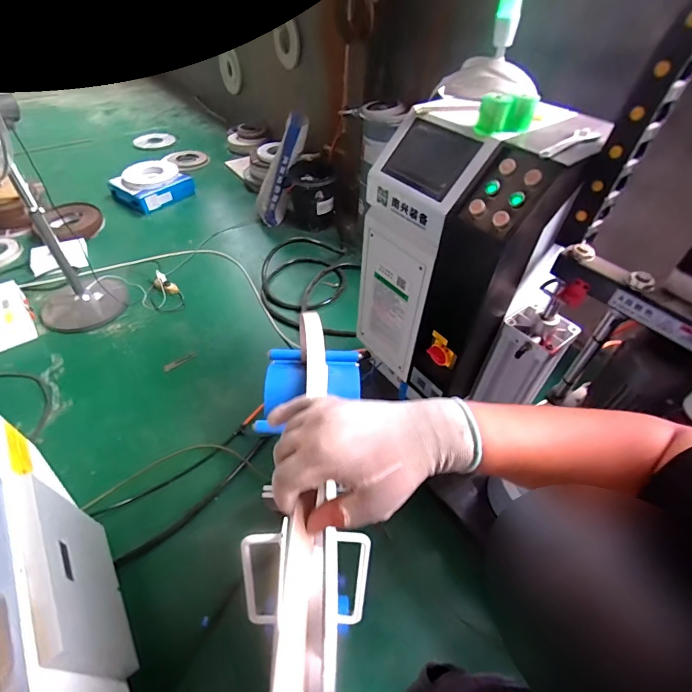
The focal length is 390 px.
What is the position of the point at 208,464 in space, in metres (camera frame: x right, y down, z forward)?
(-0.526, 0.446, 1.483)

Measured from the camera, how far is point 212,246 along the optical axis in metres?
2.59

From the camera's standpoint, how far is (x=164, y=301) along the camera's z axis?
213.9 cm

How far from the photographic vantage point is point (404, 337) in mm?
1164

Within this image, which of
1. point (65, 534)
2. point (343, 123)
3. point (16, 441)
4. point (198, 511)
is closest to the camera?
point (65, 534)

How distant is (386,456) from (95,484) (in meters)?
1.54

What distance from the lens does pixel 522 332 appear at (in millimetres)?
987

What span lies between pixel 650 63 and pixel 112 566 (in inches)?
66.04

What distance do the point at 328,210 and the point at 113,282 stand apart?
1.38m

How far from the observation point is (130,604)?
3.635 feet

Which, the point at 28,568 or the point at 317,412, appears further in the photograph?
the point at 28,568

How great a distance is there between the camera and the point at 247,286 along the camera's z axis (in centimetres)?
227.2

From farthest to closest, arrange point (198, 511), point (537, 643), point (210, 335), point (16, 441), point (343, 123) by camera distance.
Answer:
point (343, 123) → point (210, 335) → point (198, 511) → point (537, 643) → point (16, 441)

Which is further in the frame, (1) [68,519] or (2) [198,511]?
(2) [198,511]

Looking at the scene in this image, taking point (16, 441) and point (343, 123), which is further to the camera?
point (343, 123)

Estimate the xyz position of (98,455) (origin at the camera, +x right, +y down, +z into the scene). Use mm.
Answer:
(-988, 431, 1544)

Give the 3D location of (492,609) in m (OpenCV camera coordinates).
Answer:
(0.460, 0.827, 1.254)

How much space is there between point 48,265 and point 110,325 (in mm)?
764

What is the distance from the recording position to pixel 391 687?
1113 mm

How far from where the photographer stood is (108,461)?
5.015 feet

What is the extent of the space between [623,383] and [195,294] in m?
2.02

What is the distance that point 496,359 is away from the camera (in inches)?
42.50

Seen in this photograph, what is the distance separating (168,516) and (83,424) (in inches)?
24.84
